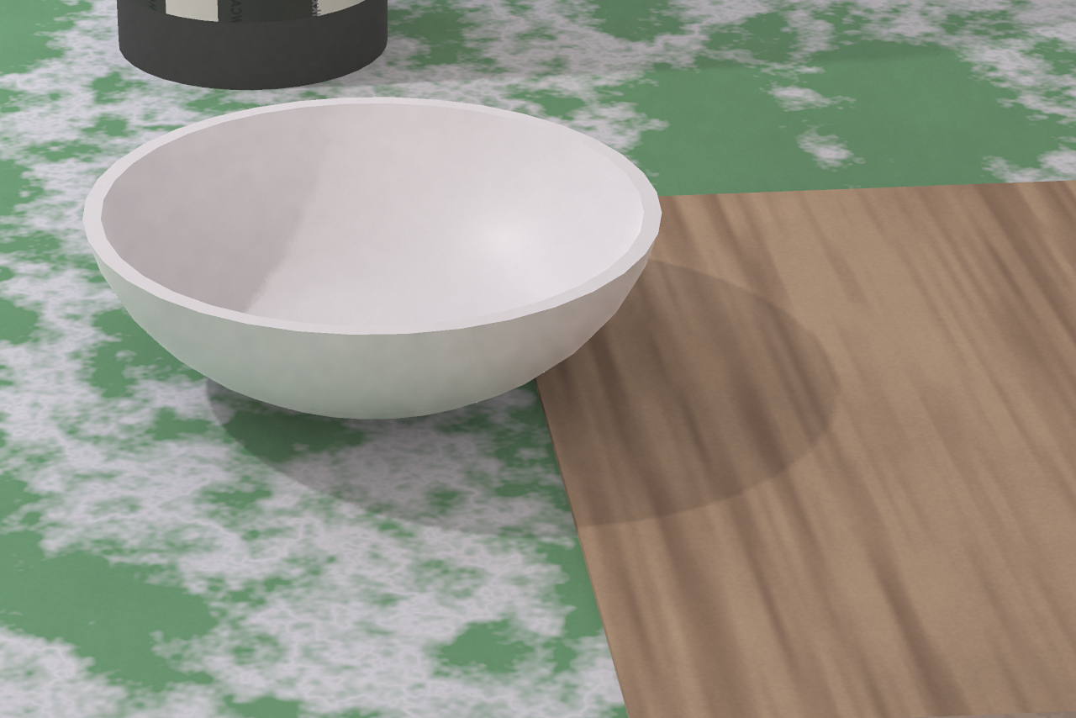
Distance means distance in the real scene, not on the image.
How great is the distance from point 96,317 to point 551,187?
0.084 meters

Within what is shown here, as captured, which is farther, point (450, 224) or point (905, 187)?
point (905, 187)

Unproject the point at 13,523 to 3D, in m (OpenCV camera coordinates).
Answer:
(-0.082, 0.026, 0.474)

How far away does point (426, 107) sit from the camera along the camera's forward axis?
21.63 inches

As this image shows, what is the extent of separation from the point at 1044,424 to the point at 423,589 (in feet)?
0.375

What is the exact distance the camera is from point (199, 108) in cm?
62.5

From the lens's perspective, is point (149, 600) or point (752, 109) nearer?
point (149, 600)

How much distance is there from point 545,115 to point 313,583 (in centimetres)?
18.9

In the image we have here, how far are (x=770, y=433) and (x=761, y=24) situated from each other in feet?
0.635

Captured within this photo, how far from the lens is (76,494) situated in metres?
0.482

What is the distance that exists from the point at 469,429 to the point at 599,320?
30mm

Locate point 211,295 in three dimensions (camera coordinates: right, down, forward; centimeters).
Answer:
(-5.7, -1.1, 52.8)

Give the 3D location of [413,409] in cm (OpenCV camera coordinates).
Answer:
(-2.0, 0.8, 48.7)

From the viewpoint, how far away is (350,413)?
48.8 cm

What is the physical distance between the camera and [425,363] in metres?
0.473

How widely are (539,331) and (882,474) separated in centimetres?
6.1

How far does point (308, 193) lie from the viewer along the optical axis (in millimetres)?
548

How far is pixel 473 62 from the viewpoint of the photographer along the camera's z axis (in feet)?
2.135

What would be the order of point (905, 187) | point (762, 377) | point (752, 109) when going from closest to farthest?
point (762, 377) < point (905, 187) < point (752, 109)

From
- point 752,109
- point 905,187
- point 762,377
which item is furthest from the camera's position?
point 752,109

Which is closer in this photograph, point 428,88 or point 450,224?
point 450,224

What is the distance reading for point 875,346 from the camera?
0.530 metres

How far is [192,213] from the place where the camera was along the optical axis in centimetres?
53.5
